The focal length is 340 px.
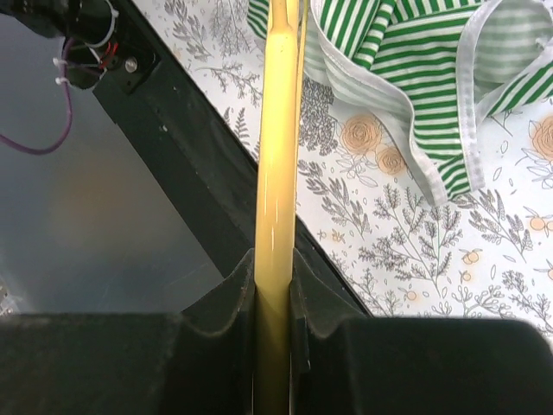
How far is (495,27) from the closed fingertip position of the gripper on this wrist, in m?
0.226

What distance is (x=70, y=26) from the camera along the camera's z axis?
0.389 m

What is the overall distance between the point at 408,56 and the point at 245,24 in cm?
20.0

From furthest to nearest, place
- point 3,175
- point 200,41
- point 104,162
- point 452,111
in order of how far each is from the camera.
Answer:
point 3,175 → point 104,162 → point 200,41 → point 452,111

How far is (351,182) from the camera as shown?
1.172 ft

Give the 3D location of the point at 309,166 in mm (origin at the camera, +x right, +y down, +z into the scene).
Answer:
(36, -49, 372)

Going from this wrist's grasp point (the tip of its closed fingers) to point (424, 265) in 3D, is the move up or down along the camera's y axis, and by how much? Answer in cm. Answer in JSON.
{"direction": "down", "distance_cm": 3.5}

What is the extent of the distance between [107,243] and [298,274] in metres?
0.464

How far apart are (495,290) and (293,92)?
30.8 centimetres

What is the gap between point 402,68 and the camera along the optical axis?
281 millimetres

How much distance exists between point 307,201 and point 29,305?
1.731ft

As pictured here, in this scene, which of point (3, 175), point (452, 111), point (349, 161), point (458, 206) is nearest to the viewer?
point (452, 111)

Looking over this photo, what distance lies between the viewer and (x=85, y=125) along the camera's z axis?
1.612 ft

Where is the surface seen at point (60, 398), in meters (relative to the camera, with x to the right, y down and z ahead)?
(-0.019, 0.016, 0.029)

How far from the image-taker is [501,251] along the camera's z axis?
1.024 ft

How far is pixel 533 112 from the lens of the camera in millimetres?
295

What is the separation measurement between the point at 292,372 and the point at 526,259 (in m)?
0.306

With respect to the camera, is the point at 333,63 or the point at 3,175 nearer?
the point at 333,63

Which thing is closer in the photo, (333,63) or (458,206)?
(333,63)

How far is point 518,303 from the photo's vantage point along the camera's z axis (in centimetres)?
31.1

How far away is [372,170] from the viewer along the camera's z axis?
1.143 ft

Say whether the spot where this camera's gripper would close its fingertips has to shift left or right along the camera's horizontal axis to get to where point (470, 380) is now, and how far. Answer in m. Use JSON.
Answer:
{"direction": "right", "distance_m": 0.019}

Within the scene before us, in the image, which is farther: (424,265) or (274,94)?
(424,265)

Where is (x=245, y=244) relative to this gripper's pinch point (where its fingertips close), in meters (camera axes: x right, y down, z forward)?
(-0.036, 0.020, 0.259)

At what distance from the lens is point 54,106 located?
512mm

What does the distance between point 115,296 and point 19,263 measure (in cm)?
22.2

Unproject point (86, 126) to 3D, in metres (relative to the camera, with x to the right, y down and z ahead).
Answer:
(-0.277, -0.123, 0.490)
